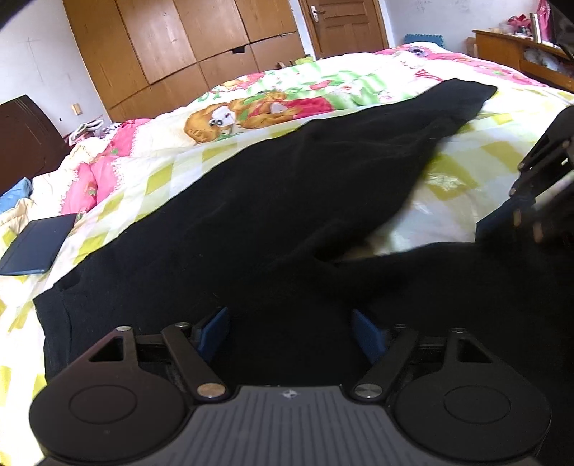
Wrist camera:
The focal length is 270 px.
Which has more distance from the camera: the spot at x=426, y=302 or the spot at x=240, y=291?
the spot at x=240, y=291
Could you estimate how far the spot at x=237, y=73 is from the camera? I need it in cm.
That's 168 centimetres.
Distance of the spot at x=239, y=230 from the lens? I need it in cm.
It's 20 centimetres away.
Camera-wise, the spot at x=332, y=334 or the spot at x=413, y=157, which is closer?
It's the spot at x=332, y=334.
